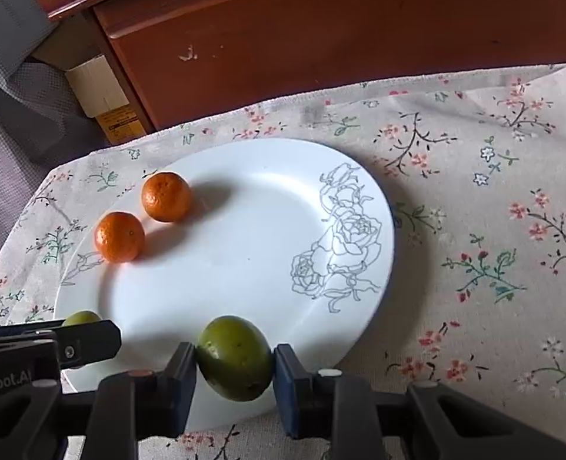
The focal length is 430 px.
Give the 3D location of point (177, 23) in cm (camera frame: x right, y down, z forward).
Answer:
(-7.6, -15.7, 29.9)

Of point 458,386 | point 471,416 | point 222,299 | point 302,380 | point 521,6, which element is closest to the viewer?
point 471,416

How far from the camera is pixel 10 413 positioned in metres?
0.071

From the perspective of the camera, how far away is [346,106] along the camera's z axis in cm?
31.6

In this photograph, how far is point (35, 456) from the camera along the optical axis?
58 mm

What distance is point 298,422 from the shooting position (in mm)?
98

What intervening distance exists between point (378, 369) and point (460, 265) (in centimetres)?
6.9

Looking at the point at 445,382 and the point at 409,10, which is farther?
the point at 409,10

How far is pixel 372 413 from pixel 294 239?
0.565 ft

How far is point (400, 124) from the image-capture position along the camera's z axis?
11.04 inches

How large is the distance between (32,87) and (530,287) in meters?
0.545

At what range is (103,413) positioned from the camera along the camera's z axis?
7.3cm

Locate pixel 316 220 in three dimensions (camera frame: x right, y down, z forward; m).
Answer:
(0.019, -0.006, 0.253)

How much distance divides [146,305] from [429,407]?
0.642ft

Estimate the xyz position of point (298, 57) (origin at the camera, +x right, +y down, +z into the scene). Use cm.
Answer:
(1.4, -13.1, 31.6)

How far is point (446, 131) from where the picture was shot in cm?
26.6

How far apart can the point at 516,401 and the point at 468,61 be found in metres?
0.249

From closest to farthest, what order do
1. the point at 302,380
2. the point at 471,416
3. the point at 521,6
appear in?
the point at 471,416
the point at 302,380
the point at 521,6

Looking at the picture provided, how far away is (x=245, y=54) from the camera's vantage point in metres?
0.316

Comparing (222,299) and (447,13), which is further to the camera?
(447,13)

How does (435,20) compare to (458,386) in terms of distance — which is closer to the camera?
(458,386)

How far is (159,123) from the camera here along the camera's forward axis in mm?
371

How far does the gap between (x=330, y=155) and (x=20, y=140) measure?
421 mm
